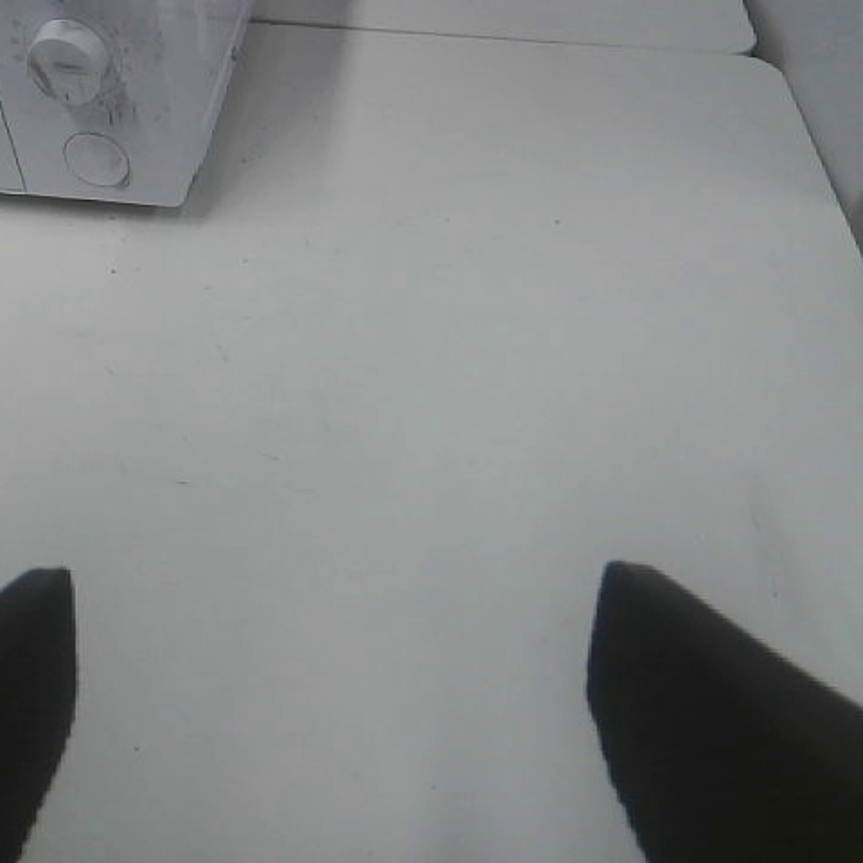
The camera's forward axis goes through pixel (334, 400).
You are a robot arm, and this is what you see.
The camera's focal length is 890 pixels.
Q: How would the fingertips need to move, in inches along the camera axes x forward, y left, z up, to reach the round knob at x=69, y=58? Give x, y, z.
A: (12.5, 5.1, 7.7)
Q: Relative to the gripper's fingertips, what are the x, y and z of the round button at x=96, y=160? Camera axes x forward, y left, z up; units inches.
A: (15.0, 5.2, 6.4)
